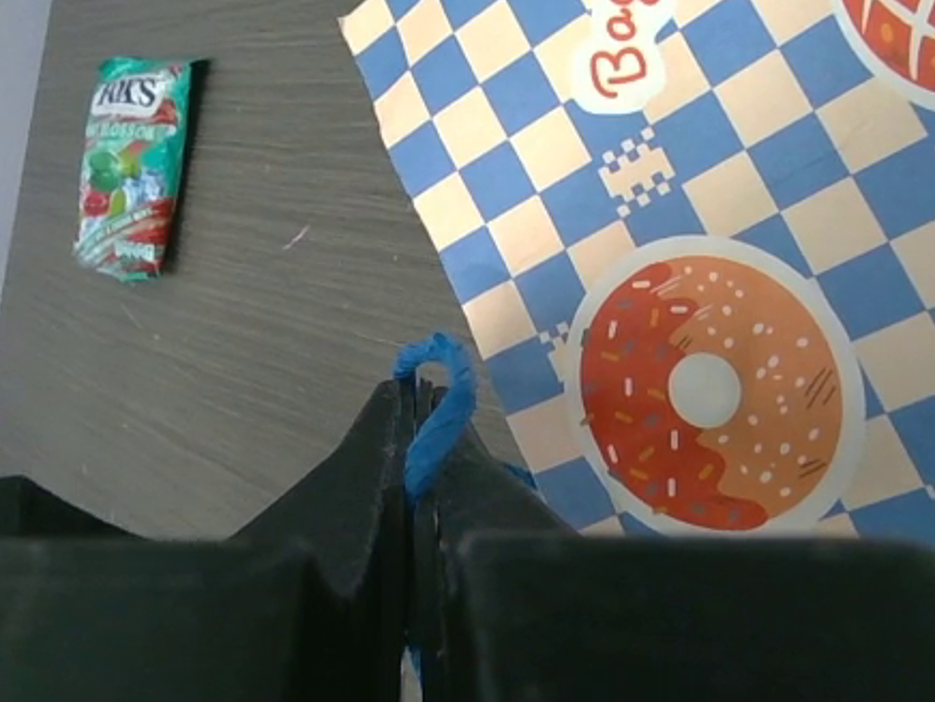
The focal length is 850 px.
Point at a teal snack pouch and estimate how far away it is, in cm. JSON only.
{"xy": [140, 108], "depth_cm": 57.7}
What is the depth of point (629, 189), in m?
0.15
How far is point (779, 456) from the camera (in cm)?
14.0
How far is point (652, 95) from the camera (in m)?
0.15
